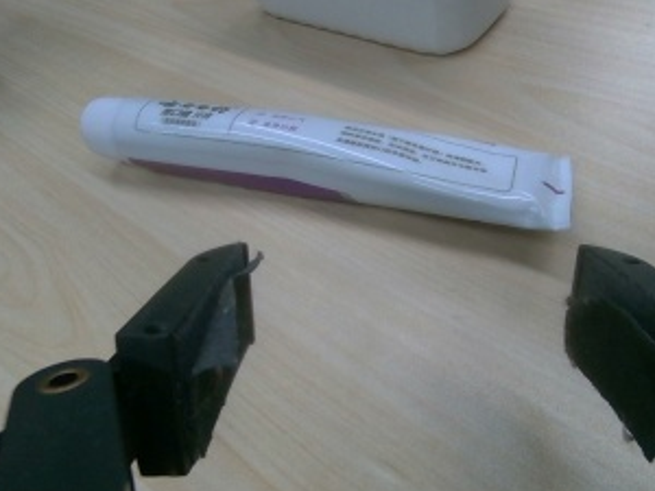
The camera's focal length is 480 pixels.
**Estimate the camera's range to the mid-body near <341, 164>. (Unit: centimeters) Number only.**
16.7

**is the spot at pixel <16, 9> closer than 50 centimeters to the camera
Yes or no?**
Yes

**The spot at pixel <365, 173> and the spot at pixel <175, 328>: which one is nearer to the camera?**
spot at pixel <175, 328>

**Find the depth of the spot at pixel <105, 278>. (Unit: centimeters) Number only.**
19.2

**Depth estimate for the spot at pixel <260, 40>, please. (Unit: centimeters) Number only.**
27.2

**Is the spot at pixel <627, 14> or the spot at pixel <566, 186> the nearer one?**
spot at pixel <566, 186>

